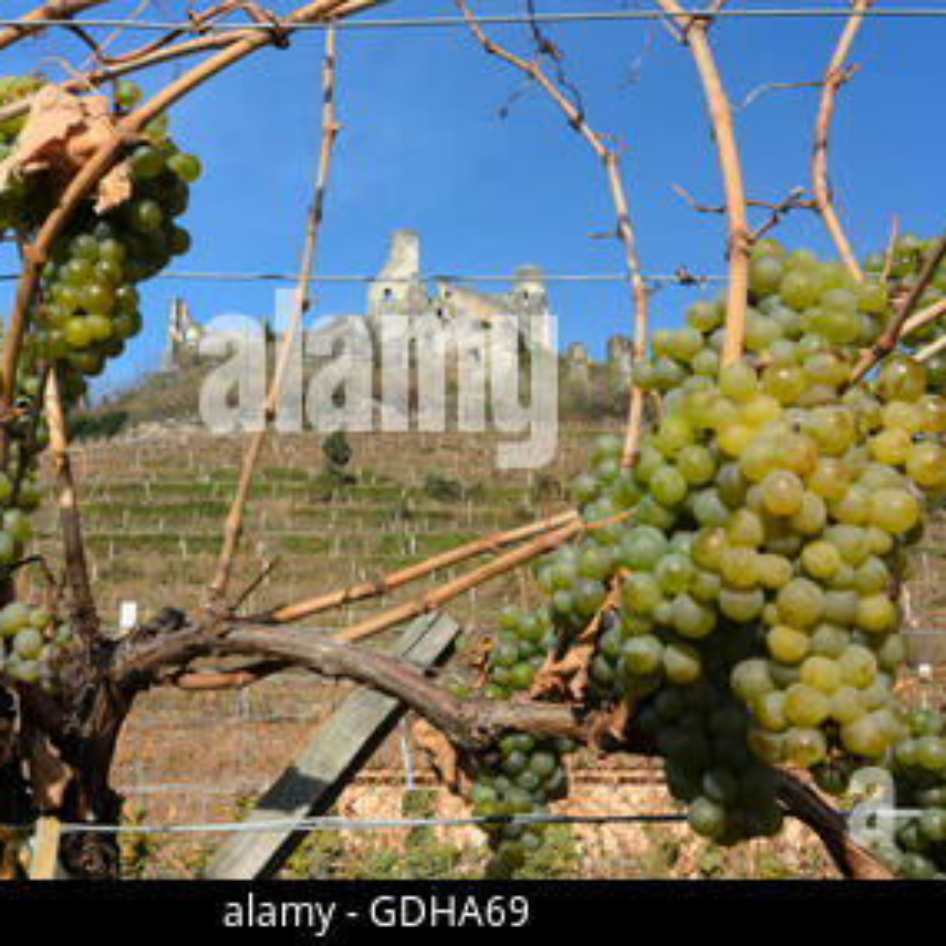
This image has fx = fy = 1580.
Operator: Calculate the distance from the dried brown leaf at (64,144) to the bunch of green grapes at (758,539). No need to be exact.
Robot: 431 mm
Operator: How far away from the viewer does the wooden vineyard post at (326,761) sit? No need to be exact.
Robot: 984 mm
Operator: Which lies at a shorter distance from the camera: the bunch of green grapes at (758,539) or the dried brown leaf at (64,144)?
Robot: the bunch of green grapes
Operator: Between the spot at pixel (838,562) and the spot at pixel (111,303), what's closest to the camera?
Robot: the spot at pixel (838,562)
Operator: Length of the straight line joining the wooden vineyard post at (326,761) and the spot at pixel (111,303)? No need to be exact.
Robot: 316 mm
